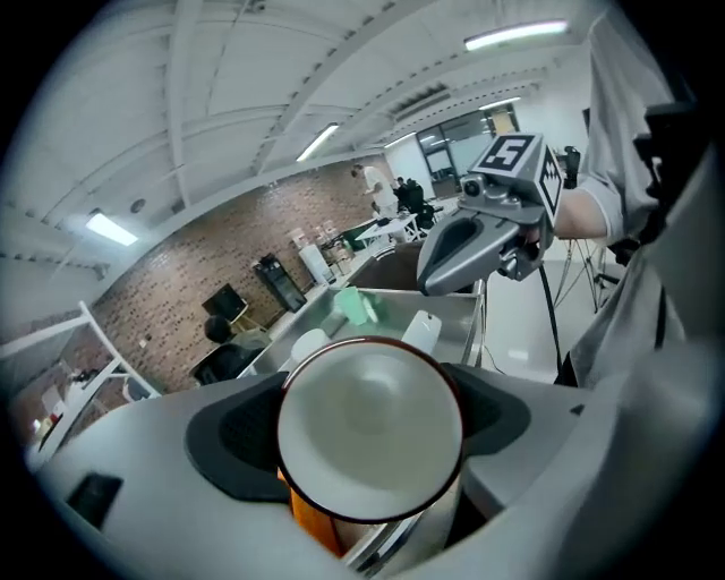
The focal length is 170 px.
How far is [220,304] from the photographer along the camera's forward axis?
2.046 m

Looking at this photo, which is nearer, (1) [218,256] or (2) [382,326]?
(2) [382,326]

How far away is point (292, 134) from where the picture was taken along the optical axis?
2219mm

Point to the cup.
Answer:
(370, 421)

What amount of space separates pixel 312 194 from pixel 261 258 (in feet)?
6.756

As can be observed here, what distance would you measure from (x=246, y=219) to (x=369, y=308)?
3480mm

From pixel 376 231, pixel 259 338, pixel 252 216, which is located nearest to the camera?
pixel 259 338

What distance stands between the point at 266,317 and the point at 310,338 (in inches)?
127.85

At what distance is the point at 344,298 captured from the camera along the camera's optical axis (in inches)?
17.50

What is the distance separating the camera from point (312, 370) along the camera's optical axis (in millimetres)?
77

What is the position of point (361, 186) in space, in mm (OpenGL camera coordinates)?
(-71, 3174, -4984)

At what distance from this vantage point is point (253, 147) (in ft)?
6.777

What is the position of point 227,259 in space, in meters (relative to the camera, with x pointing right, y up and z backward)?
(-2.426, 0.456, -2.528)

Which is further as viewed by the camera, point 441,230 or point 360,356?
point 441,230

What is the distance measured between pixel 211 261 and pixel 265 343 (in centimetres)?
257.8

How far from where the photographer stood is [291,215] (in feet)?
11.137

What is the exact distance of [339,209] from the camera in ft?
14.201

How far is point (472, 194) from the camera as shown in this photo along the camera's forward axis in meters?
0.144
